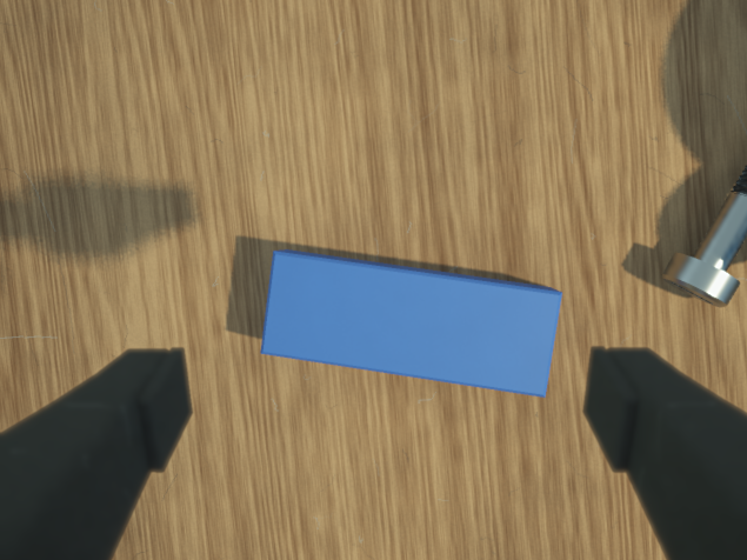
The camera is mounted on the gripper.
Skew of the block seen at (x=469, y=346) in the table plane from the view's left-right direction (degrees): 8
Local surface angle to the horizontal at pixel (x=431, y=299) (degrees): 0
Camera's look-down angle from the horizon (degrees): 84
